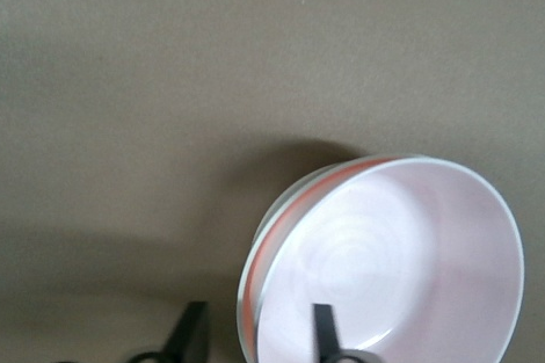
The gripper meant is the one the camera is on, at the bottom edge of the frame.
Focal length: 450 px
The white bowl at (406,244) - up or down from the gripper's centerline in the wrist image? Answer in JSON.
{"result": "up"}
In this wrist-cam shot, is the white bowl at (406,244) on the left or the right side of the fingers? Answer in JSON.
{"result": "right"}
